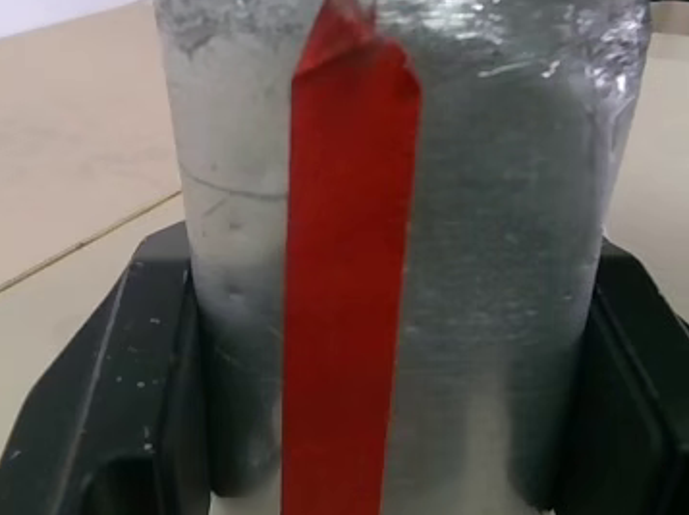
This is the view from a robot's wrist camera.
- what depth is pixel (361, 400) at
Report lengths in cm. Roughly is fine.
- I'd say 6 centimetres.
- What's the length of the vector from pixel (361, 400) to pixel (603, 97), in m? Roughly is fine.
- It's about 0.03 metres.
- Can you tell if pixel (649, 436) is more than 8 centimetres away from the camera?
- no
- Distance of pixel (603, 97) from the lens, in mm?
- The depth is 61 millimetres.
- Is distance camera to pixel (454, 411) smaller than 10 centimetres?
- yes
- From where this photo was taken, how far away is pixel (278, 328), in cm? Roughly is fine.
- About 7 centimetres.
